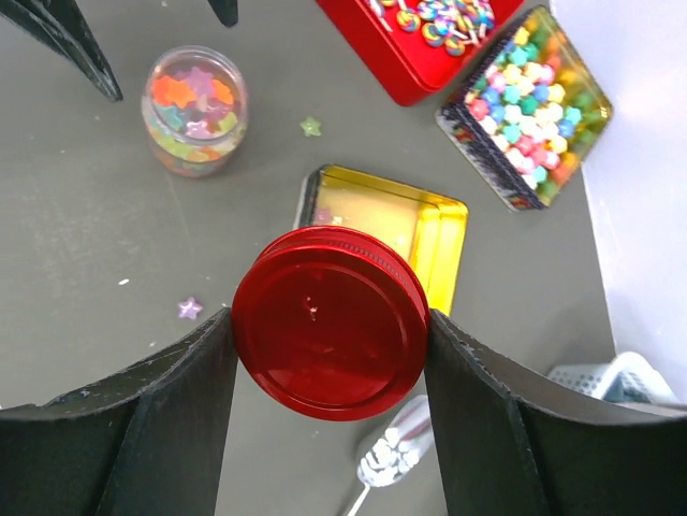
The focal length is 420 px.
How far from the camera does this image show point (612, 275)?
593 mm

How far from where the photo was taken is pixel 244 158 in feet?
1.333

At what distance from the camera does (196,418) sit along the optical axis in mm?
97

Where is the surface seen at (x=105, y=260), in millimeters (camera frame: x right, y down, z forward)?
(-208, -1, 365)

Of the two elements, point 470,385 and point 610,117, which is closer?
point 470,385

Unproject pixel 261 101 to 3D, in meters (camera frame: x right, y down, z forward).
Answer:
(-0.080, -0.156, 0.410)

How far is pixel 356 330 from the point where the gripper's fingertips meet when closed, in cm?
2.7

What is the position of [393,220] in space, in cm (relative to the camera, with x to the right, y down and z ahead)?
(5.5, -4.5, 46.7)

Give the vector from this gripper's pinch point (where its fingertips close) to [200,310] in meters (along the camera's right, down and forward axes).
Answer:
(-0.132, 0.026, 0.248)

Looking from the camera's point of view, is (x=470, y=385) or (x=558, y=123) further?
(x=558, y=123)

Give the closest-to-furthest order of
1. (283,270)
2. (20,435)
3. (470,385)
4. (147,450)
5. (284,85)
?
(20,435) < (147,450) < (470,385) < (283,270) < (284,85)

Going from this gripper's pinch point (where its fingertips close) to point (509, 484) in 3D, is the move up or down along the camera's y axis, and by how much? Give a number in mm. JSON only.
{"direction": "down", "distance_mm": 19}

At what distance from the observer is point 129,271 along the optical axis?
37.3 cm

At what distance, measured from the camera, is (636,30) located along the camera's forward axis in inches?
18.65

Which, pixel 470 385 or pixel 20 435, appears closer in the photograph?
pixel 20 435

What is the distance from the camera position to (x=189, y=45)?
15.16 inches

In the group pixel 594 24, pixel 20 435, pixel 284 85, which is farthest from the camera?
pixel 594 24

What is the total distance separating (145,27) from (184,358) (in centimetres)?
38.3

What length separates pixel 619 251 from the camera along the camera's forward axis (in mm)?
571

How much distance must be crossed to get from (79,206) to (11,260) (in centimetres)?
6.7

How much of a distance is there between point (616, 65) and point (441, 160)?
0.247 m

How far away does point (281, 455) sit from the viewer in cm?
43.3

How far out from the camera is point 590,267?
1.951 ft

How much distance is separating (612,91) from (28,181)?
635 mm

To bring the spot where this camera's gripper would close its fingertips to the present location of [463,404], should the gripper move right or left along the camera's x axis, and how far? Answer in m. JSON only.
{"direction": "right", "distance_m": 0.033}

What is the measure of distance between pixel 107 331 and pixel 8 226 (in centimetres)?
11.5

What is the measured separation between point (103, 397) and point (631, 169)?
0.622 metres
